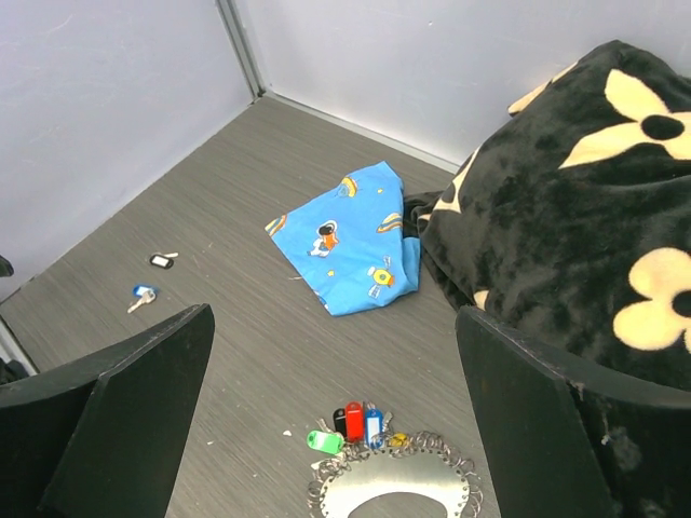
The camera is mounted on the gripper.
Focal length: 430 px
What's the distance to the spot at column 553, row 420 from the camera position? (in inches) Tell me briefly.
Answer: In camera coordinates, the spot at column 553, row 420 has a depth of 3.3 inches.
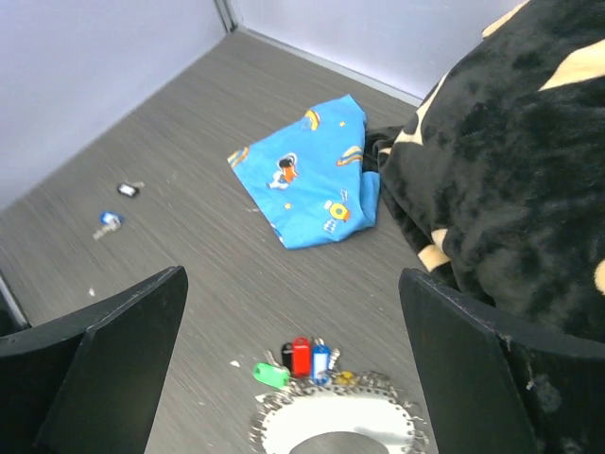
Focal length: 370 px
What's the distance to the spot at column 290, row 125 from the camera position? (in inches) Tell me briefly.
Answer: In camera coordinates, the spot at column 290, row 125 has a depth of 27.1 inches.
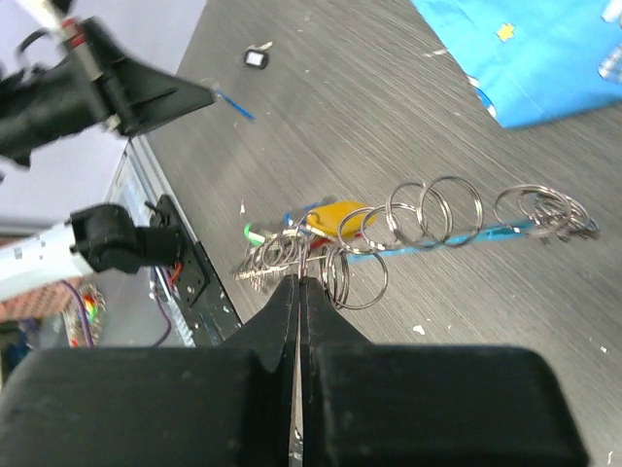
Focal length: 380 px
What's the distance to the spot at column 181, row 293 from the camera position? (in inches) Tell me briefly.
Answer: In camera coordinates, the spot at column 181, row 293 has a depth of 23.1 inches.
